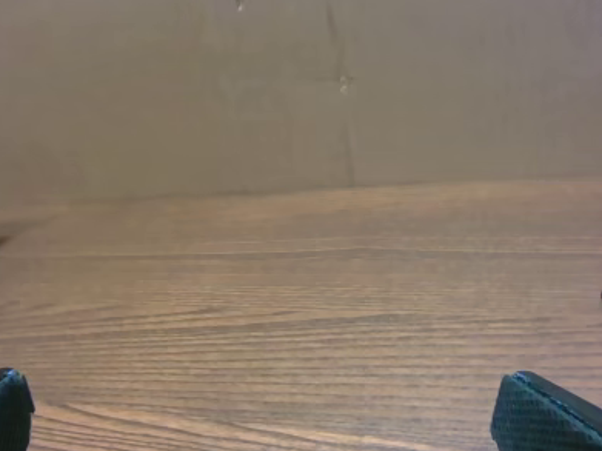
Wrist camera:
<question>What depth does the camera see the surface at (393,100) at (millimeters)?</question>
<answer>574 millimeters</answer>
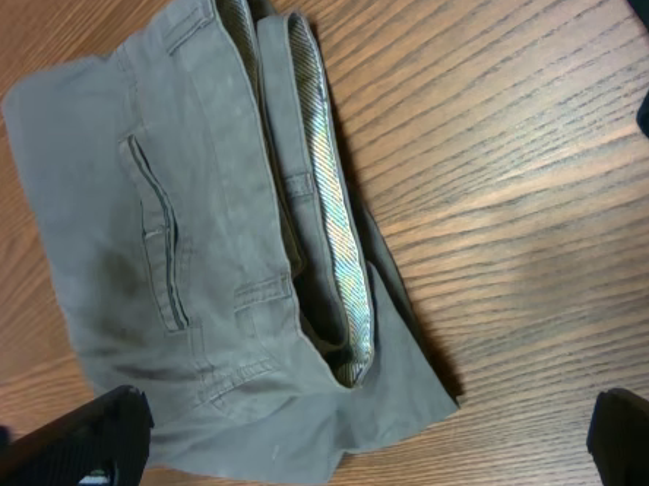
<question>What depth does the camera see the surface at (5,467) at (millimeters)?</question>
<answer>66 millimeters</answer>
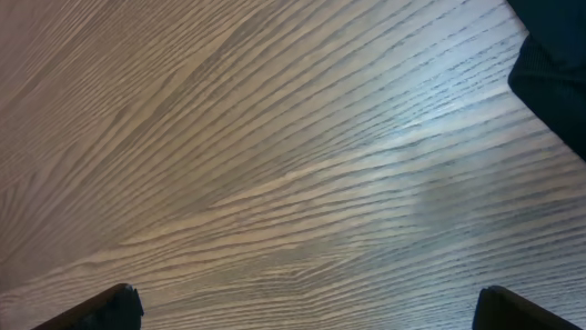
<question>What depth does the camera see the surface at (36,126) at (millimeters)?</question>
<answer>430 millimeters</answer>
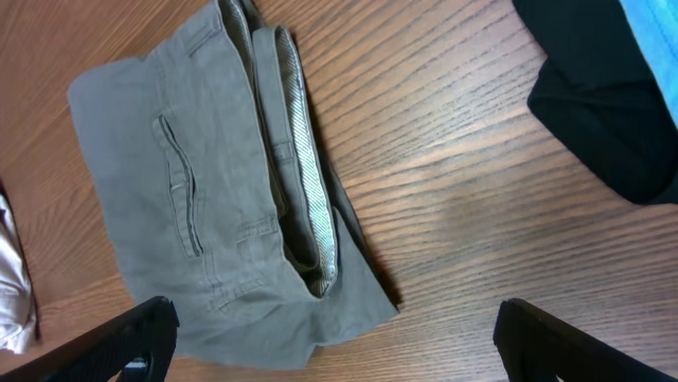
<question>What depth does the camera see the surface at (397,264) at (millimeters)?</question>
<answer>253 millimeters</answer>
